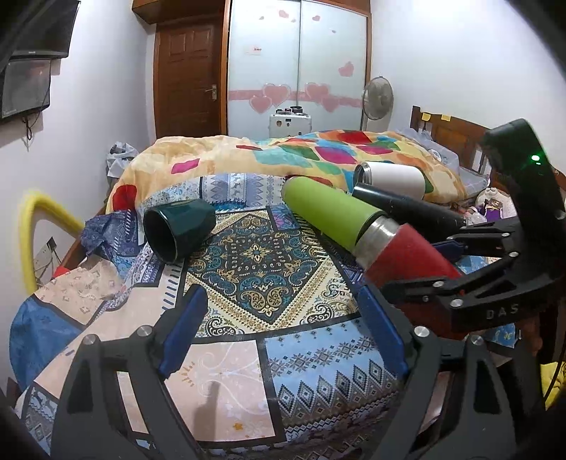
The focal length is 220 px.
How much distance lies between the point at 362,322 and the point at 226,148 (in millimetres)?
665

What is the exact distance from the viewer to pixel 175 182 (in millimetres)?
535

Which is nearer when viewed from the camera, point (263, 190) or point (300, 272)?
point (300, 272)

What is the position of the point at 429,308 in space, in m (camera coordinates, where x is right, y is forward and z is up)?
(0.091, 0.108, -0.051)

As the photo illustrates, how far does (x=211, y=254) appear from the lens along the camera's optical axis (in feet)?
0.87

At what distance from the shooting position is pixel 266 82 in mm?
1763

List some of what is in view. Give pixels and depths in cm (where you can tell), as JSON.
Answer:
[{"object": "patterned bedspread", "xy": [254, 269], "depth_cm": 24.5}, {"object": "yellow bar", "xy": [32, 226]}, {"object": "dark green cup", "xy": [177, 226], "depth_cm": 22.1}, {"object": "red cup", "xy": [403, 254], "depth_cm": 15.2}, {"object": "rumpled colourful quilt", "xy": [283, 155], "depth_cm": 65.6}, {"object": "wooden headboard", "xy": [452, 134], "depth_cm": 106.8}]

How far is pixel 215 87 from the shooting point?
6.953 feet

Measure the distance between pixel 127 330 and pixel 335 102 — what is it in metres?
2.41

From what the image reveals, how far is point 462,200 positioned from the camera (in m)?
0.84

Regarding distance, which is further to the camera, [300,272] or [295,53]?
[295,53]

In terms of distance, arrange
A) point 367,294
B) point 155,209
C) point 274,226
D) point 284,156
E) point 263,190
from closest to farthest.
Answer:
point 367,294 < point 155,209 < point 274,226 < point 263,190 < point 284,156

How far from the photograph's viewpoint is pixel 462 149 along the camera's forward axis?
1027mm

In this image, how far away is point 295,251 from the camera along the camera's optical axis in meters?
0.28

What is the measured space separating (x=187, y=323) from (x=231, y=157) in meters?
0.58

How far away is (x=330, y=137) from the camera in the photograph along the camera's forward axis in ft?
3.56

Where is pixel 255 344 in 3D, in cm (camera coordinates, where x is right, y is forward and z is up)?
(-2.4, 16.1, -9.7)

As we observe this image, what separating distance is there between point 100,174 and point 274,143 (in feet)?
4.40
